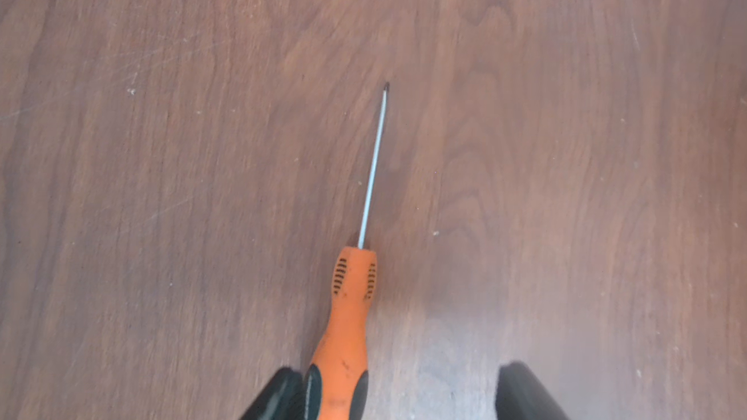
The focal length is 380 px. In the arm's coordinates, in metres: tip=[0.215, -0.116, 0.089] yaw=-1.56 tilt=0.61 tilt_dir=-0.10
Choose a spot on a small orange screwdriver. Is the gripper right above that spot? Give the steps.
Small orange screwdriver: at (344, 342)
Spot straight below the gripper: (391, 304)
Gap right in the picture: about -0.019 m
Gap up in the picture: about -0.010 m
Picture right, in the arm's axes = (cos(yaw), sin(yaw)) = (cos(-1.56), sin(-1.56)) = (0.011, -1.000)
Picture up, in the arm's axes = (-sin(yaw), cos(yaw)) = (1.000, 0.011)
Move = gap right * picture right + gap up * picture up = -0.019 * (0.011, -1.000) + (-0.010) * (1.000, 0.011) = (-0.010, 0.019) m
Goal = tip + move = (0.215, -0.116) + (-0.010, 0.019) = (0.205, -0.097) m
Length of the move = sqrt((-0.010)^2 + 0.019^2) = 0.021 m
Lined up (within 0.02 m)? 0.021 >= 0.02, so no
